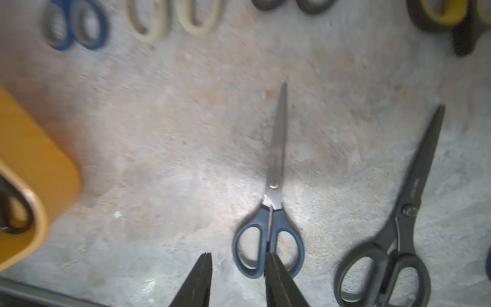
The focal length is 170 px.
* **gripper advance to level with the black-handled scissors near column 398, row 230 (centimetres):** 4.0
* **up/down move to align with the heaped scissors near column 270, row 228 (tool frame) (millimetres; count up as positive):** -37
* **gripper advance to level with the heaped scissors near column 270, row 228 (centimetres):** 5.4
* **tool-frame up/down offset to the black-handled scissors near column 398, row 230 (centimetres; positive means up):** -2.4
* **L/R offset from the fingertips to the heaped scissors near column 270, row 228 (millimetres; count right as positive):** 27
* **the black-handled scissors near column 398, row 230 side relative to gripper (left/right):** right
